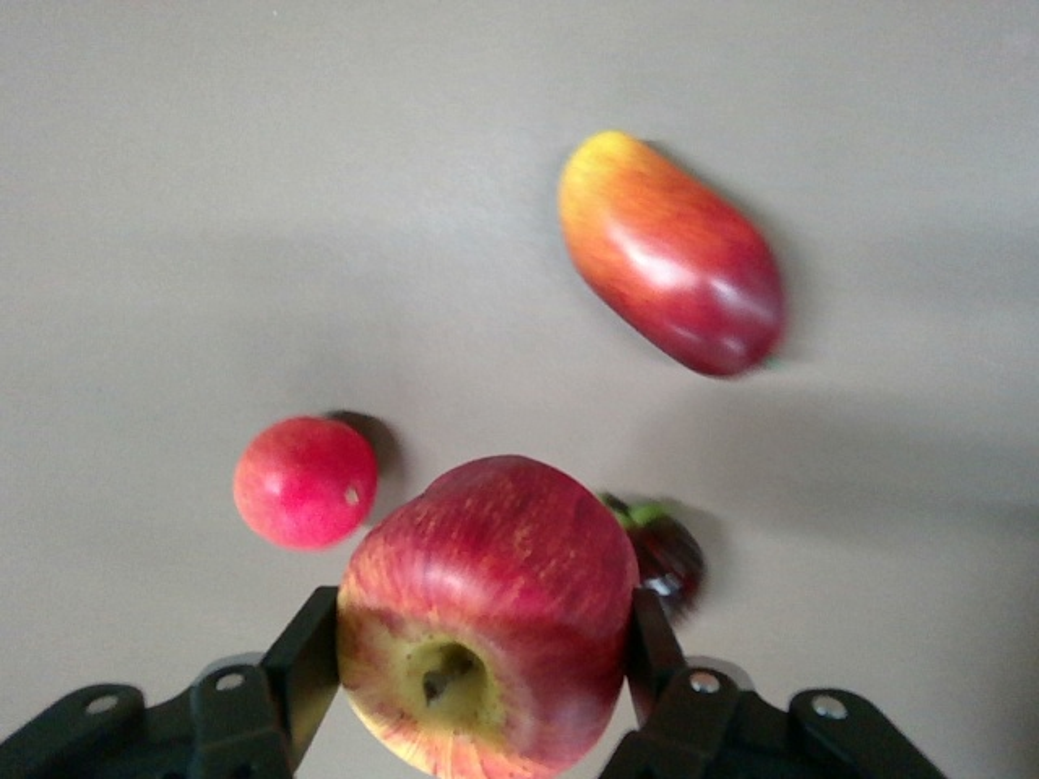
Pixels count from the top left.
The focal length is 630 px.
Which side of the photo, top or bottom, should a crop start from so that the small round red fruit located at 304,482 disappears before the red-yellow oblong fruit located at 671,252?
bottom
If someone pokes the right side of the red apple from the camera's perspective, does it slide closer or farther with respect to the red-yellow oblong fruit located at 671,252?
farther
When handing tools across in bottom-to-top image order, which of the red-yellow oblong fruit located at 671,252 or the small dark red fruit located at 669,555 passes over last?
the red-yellow oblong fruit
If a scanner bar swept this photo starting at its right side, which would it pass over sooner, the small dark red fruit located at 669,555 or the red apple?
the small dark red fruit
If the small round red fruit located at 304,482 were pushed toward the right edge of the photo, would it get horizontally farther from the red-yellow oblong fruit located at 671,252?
no
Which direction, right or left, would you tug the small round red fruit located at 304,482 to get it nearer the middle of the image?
right
